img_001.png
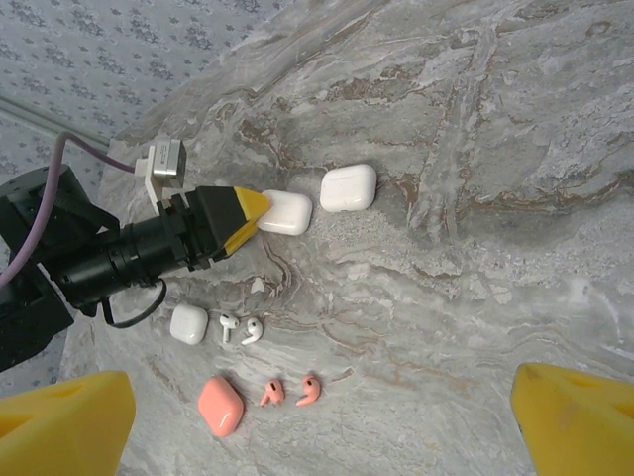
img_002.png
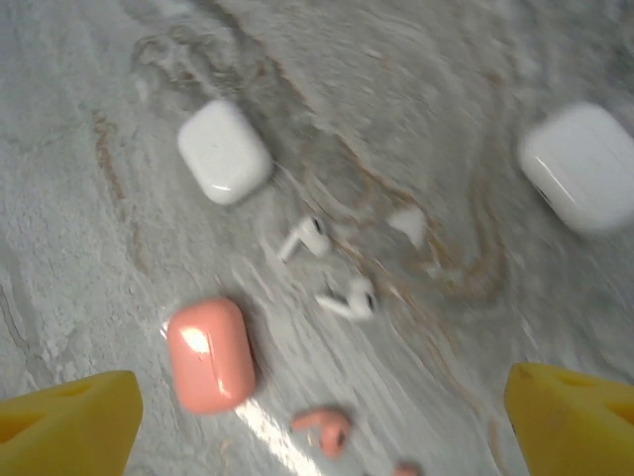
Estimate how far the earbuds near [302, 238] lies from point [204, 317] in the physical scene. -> The distance is about 6.8 cm.
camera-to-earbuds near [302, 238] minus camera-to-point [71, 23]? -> My estimate is -7.4 cm.
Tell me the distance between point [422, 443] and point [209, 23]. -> It comes to 28.5 cm.
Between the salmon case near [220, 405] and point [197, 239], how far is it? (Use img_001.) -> Close to 17.4 cm.
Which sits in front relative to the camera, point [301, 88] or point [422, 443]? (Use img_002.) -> Point [422, 443] is nearer.
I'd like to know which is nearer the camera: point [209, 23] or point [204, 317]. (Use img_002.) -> Point [204, 317] is nearer.
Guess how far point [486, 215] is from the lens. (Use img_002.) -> That's 20.1 cm.
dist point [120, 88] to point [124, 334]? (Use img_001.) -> Estimated: 48.2 cm.
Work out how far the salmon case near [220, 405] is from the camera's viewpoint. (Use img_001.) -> 39.1 cm.
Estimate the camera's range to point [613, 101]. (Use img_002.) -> Around 19.5 cm.
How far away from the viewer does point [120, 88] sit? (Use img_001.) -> Depth: 75.8 cm.
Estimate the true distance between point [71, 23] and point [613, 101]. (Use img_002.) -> Roughly 35.8 cm in a straight line.
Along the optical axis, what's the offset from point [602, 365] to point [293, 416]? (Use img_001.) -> 12.8 cm farther.
